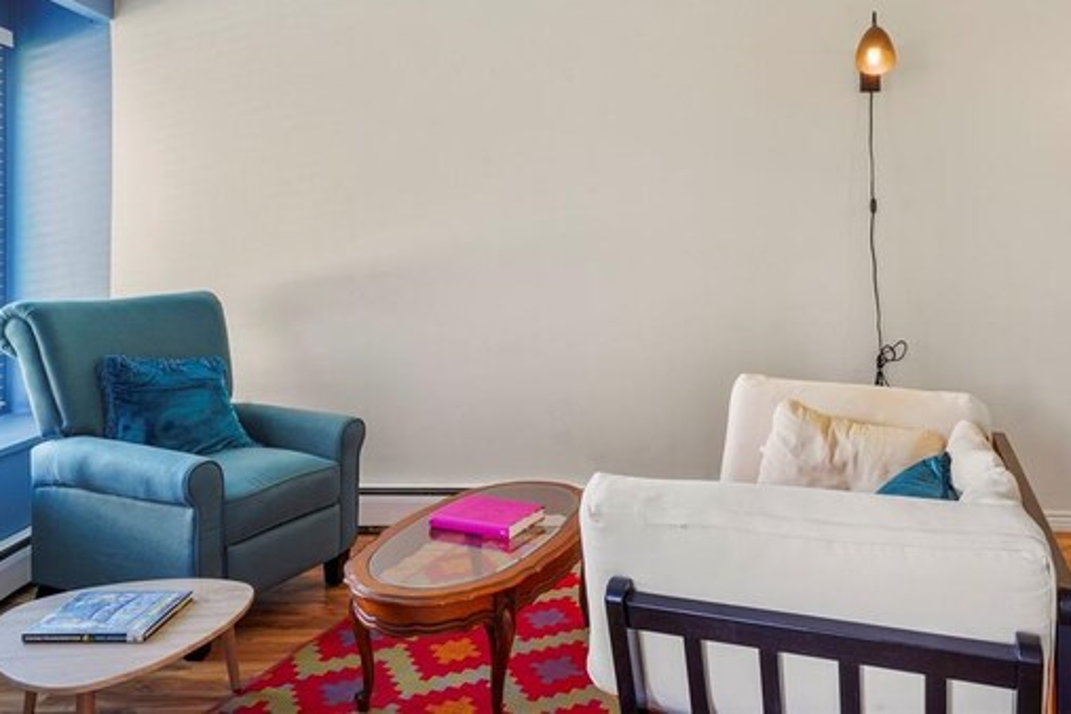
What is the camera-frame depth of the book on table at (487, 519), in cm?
224.6
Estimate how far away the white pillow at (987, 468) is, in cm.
178.4
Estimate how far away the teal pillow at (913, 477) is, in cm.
188.7
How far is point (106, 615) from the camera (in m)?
1.869
